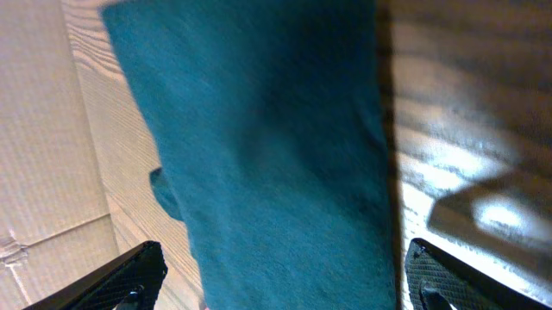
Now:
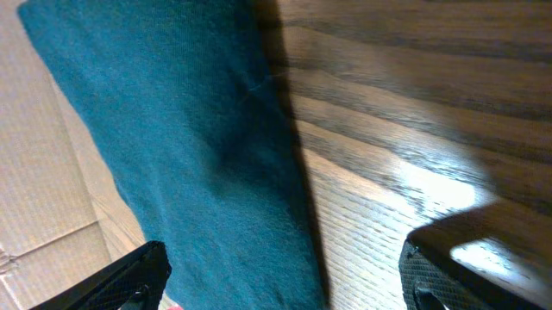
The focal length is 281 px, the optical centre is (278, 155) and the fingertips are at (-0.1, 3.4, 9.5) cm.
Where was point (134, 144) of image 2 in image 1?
[205, 158]
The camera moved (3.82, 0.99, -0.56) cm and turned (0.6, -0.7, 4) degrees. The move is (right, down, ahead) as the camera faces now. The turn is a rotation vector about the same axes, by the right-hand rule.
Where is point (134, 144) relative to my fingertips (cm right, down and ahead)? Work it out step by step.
Same point in image 1: (205, 158)
Lens distortion: small
Corrected for the turn = (205, 158) rotated by (-0.6, 0.7, -4) degrees = (209, 166)
Disparity in x = 209 - 134 = 75 px
Pixels from centre = 209 - 278 = -69 px
Depth = (focal length * move right - pixels from centre * move ahead) / disparity = (281 * 3.82 - (-69) * (-0.56)) / 75 = (1073.42 - 38.64) / 75 = 1034.78 / 75 = 13.8 cm
Right of the camera = (x - centre x) * depth / focal length = (134 - 278) * 13.8 / 281 = -7.1 cm
Down from the camera = (y - centre y) * depth / focal length = (144 - 155) * 13.8 / 281 = -0.5 cm
Offset = (right, down, depth) - fingertips = (-7.1, -0.5, 13.8) - (-0.1, 3.4, 9.5) = (-7.0, -3.9, 4.3) cm
Between the fingers? no
